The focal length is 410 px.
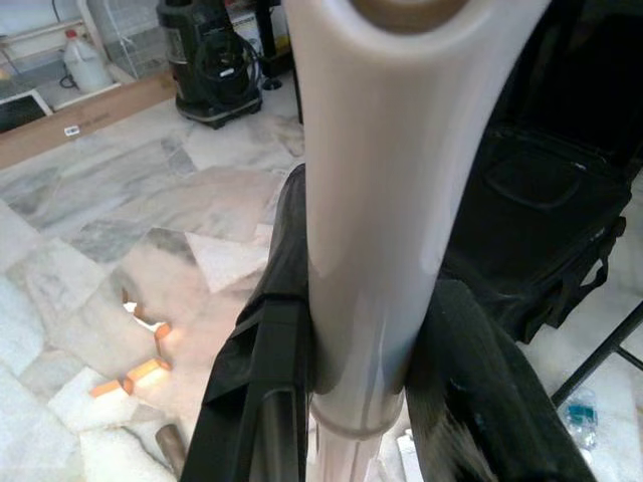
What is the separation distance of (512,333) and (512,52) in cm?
82.7

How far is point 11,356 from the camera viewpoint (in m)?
0.907

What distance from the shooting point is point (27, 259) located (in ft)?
3.618

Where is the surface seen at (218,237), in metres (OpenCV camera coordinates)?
(-0.291, -0.005, 1.109)

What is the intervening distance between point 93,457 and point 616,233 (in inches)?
44.04

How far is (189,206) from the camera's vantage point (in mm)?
1203

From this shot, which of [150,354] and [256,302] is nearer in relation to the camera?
[256,302]

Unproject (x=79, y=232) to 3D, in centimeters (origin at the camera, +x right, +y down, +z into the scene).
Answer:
(-70.2, -2.0, 116.2)

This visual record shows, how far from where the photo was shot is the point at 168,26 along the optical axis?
130.4 centimetres

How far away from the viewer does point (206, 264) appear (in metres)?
1.048

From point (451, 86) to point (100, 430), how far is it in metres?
0.947

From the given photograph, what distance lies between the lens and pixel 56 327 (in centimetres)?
95.0

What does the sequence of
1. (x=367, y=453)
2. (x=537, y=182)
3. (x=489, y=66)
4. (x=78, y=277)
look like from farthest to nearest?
(x=78, y=277), (x=537, y=182), (x=367, y=453), (x=489, y=66)

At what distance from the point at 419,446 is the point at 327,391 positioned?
0.022m

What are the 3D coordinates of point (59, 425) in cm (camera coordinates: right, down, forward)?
(-52.4, 36.6, 80.2)

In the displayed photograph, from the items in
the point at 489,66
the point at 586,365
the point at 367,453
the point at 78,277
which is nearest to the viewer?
the point at 489,66

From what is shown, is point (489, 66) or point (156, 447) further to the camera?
point (156, 447)

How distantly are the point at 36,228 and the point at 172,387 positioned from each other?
0.715m

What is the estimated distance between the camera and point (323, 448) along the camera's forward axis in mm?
108

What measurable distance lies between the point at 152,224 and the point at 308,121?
1202 millimetres

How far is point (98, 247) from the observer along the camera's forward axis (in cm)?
111.7

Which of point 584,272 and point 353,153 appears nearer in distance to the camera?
point 353,153

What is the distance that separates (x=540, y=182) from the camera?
2.817 ft
